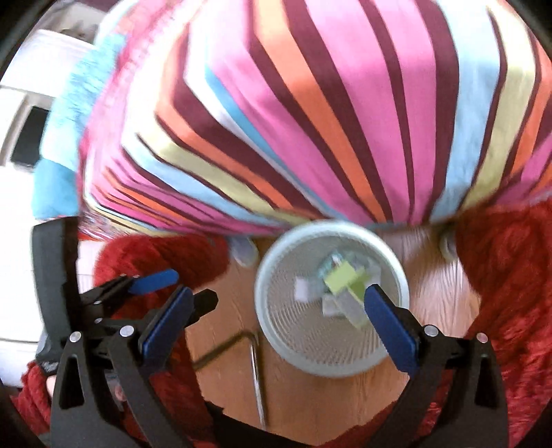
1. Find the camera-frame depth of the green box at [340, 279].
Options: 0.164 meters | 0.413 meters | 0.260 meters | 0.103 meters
0.413 meters
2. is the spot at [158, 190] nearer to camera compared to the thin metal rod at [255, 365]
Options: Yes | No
Yes
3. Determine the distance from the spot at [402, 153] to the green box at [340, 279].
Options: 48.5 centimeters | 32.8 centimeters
32.8 centimeters
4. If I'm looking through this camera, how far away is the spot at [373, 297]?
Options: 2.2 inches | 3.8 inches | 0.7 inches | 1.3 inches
3.8 inches
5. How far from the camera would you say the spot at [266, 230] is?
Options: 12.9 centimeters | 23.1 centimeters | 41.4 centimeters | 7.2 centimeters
41.4 centimeters
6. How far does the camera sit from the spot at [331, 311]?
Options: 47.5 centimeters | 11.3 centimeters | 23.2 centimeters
47.5 centimeters
